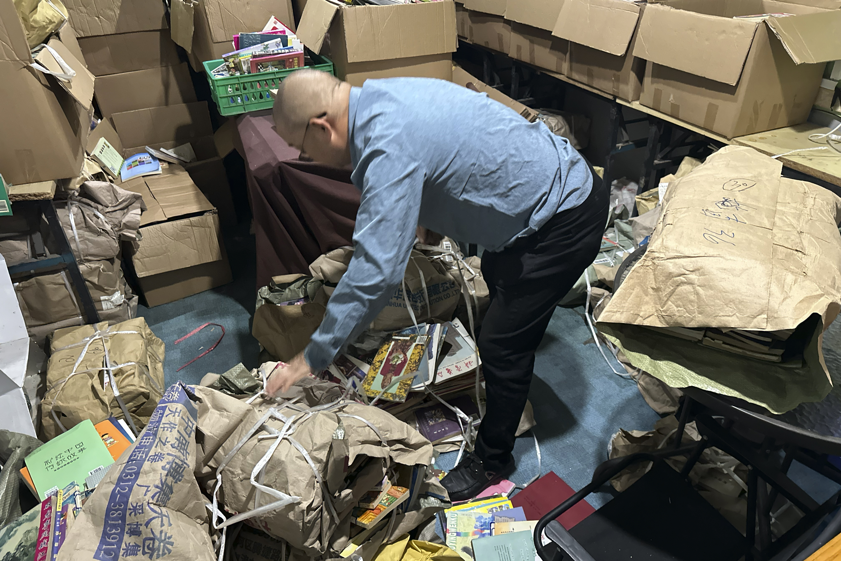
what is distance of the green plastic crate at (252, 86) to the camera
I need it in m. 2.438 meters
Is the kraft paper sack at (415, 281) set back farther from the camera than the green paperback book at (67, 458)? Yep
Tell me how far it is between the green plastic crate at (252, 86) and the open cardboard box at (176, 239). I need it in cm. 63.5 centimeters
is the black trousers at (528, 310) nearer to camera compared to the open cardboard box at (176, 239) Yep
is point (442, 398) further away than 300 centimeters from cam Nope
